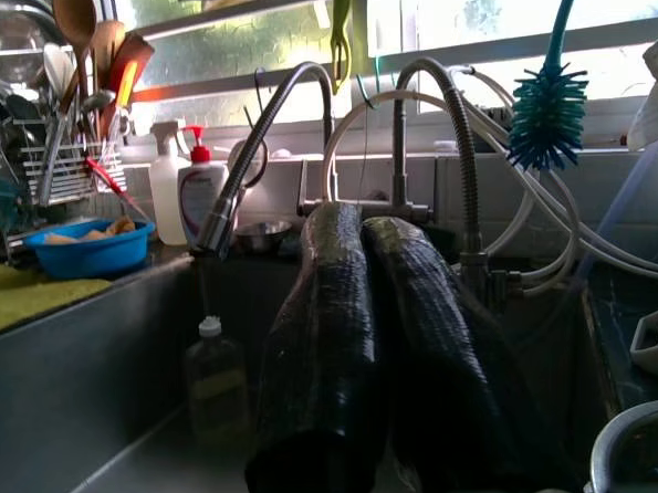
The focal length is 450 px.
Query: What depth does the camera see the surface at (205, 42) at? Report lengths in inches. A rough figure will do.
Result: 29 in
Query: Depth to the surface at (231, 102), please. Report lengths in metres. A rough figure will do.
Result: 0.70 m
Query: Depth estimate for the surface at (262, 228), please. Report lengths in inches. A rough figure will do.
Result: 27 in
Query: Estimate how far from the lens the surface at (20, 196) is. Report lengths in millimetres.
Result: 691 mm
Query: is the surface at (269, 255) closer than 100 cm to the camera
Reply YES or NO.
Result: YES
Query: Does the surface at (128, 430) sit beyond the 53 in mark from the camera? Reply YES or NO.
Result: NO
